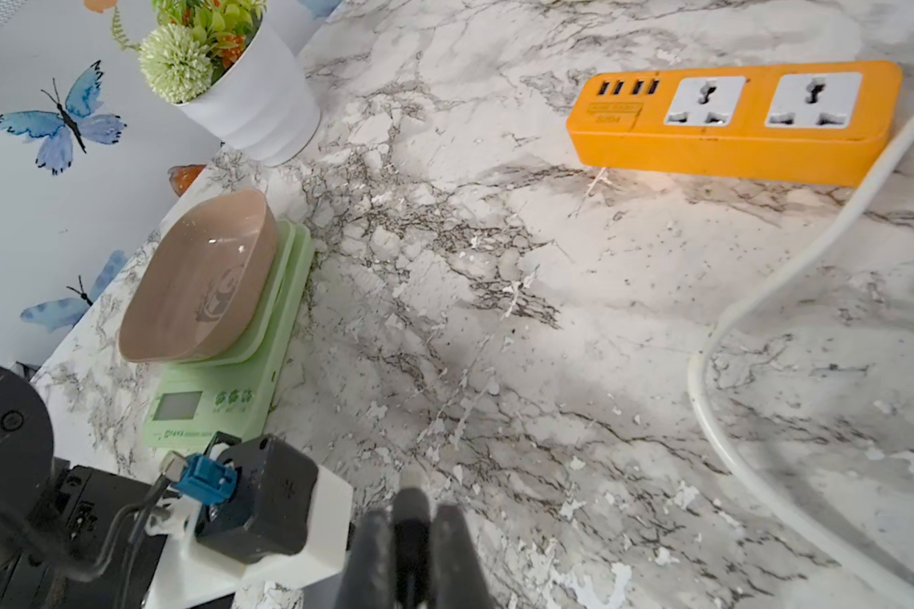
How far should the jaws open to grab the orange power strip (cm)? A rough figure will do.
6

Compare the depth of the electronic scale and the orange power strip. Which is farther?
electronic scale

